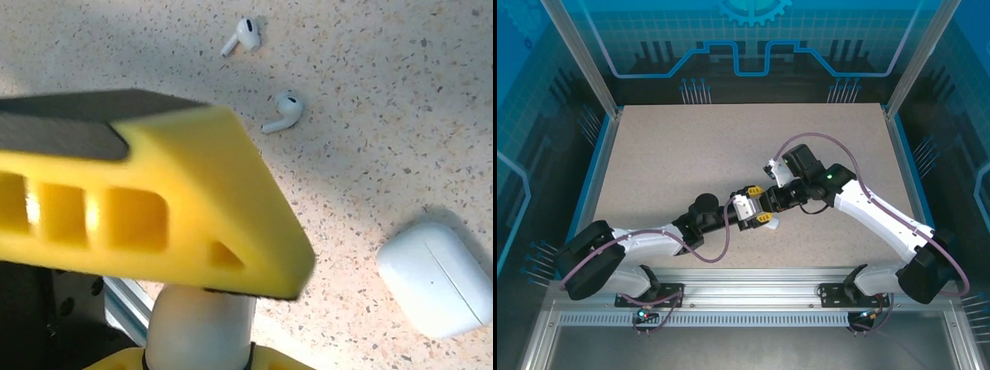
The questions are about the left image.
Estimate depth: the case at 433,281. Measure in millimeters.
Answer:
209 mm
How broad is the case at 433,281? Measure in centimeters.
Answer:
4.3 cm
